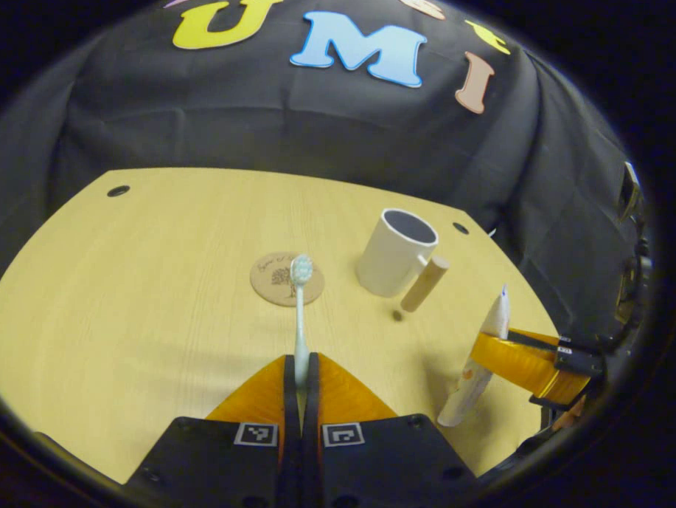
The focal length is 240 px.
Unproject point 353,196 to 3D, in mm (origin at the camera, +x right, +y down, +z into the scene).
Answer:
(44, -175, 613)

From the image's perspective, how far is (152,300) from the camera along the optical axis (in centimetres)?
21.9

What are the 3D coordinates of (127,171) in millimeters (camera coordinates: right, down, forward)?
(-631, -307, 468)

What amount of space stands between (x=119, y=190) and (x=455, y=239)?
89.0 cm

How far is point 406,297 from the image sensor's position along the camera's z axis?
29.1 cm

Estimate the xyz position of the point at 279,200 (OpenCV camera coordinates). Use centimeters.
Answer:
(-12.7, -13.5, 49.5)

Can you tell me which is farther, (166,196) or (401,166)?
(401,166)

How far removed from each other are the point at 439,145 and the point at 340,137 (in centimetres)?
34.4

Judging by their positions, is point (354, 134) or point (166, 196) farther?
point (354, 134)

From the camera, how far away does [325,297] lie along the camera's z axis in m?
0.310

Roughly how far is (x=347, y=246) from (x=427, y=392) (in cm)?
29.6

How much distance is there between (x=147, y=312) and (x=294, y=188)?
463 millimetres

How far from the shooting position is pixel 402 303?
29.5 cm

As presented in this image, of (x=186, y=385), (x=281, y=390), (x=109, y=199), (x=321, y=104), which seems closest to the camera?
(x=281, y=390)

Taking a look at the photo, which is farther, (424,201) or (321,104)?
(424,201)

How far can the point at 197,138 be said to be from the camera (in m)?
0.527

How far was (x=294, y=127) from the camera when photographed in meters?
0.583

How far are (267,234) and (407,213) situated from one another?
0.230 m

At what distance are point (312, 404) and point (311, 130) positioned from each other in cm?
70.7

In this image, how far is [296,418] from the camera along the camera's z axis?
0.246 feet

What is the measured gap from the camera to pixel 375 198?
0.639 meters

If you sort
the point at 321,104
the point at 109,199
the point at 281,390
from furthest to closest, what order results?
1. the point at 321,104
2. the point at 109,199
3. the point at 281,390

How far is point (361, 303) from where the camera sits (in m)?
0.320
